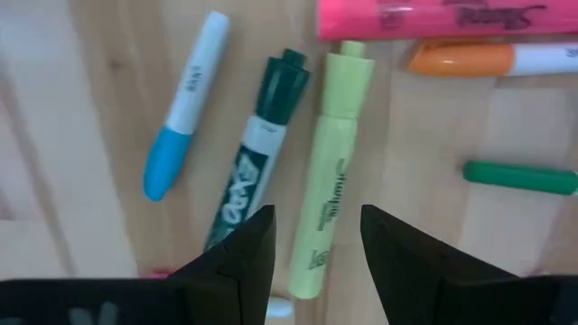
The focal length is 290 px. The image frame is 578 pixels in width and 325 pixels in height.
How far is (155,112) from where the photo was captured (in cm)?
13.4

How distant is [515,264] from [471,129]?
0.08m

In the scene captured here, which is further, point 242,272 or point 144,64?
point 144,64

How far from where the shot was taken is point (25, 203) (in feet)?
0.51

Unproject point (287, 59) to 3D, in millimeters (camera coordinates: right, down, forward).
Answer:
(-1, -41, 113)

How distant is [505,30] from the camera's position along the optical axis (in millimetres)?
105

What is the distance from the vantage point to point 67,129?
13.8cm

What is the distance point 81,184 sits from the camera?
14.9cm

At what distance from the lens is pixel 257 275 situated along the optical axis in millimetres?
75

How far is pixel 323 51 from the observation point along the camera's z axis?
0.400ft

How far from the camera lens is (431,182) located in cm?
14.1

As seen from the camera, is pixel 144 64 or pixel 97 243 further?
pixel 97 243

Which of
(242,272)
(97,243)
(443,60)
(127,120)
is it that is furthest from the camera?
(97,243)

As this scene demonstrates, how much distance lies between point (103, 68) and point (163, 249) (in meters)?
0.10

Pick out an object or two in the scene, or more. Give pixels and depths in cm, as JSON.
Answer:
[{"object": "pink marker", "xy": [443, 18], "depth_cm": 10.2}, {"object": "yellow highlighter", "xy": [330, 171], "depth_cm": 12.4}, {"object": "blue-capped white pen", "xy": [185, 117], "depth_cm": 12.5}, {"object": "dark green marker", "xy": [257, 171], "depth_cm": 12.6}]

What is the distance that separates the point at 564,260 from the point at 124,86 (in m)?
0.23

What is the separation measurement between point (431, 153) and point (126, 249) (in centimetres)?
16.7

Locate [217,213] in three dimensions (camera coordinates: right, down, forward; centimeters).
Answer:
(-3.4, 2.3, 13.8)
